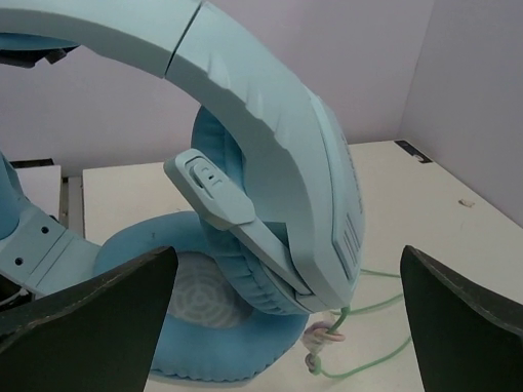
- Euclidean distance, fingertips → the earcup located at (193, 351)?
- About 8.8 cm from the earcup located at (193, 351).
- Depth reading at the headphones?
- I'd estimate 14.6 cm.
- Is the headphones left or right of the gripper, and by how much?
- About 0.6 cm to the left.
